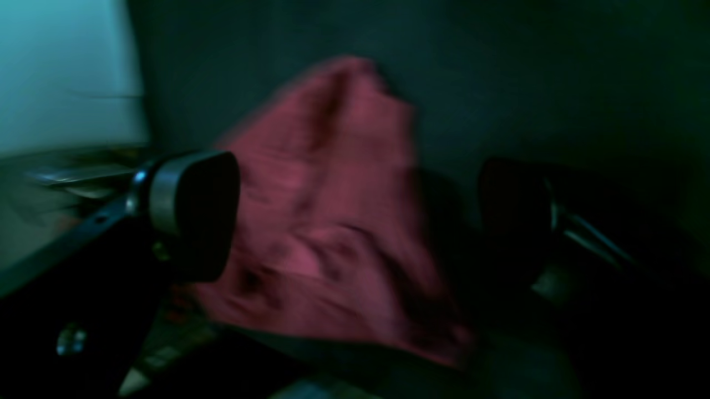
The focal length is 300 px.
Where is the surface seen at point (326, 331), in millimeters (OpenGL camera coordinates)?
(-26, -117, -270)

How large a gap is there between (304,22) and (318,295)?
209mm

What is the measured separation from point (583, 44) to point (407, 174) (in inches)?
3.58

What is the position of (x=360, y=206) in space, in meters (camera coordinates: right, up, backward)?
(0.004, -0.005, -0.201)

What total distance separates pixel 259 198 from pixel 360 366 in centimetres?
17.8

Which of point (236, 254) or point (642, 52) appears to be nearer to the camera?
point (642, 52)

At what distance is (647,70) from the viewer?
9.5 cm

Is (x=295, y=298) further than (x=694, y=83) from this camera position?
Yes

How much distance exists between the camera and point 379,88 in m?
0.169

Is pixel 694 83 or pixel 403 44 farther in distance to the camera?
pixel 403 44

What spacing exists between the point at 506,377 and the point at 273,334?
28.4 centimetres

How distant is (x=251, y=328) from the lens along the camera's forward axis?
0.401 m

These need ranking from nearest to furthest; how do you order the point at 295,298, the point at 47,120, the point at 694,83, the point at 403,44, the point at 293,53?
the point at 694,83, the point at 403,44, the point at 293,53, the point at 295,298, the point at 47,120

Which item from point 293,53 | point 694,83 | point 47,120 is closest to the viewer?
point 694,83

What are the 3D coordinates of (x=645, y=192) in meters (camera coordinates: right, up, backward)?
(0.099, 0.003, -0.102)

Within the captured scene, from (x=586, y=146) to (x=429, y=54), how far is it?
0.078m

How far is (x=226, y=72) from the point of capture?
0.958 ft

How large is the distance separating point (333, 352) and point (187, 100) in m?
0.340

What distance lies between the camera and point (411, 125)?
16.1 centimetres

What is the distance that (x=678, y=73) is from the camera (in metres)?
0.091

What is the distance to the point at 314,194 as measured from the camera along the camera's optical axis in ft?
0.770

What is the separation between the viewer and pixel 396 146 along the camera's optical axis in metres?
0.169

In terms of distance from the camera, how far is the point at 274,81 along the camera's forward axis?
239 mm
